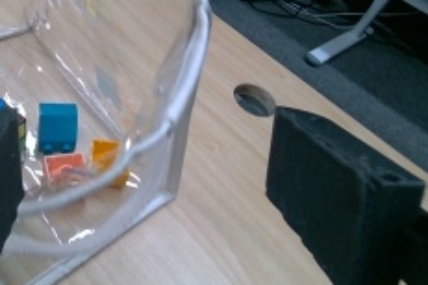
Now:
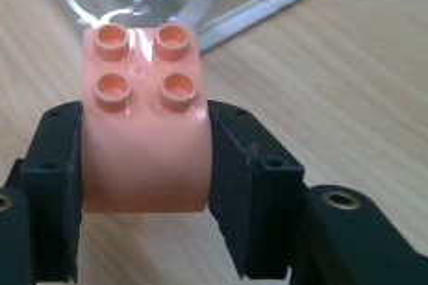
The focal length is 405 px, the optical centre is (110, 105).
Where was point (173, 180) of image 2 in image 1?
out of view
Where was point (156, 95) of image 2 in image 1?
out of view
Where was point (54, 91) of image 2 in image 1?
out of view
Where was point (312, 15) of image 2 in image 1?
[98, 270]
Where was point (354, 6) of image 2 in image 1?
[131, 259]
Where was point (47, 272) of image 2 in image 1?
on the gripper
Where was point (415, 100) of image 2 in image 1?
out of view
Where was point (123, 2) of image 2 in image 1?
out of view
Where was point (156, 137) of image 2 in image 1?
out of view
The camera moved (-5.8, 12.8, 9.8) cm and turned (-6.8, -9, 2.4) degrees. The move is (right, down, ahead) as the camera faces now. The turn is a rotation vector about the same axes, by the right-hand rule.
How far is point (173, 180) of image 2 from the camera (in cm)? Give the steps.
In image 1: out of view, so can't triangulate
Estimated depth ≈ 8.4 cm
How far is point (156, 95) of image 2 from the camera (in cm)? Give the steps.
In image 1: out of view, so can't triangulate
Estimated depth ≈ 8.9 cm
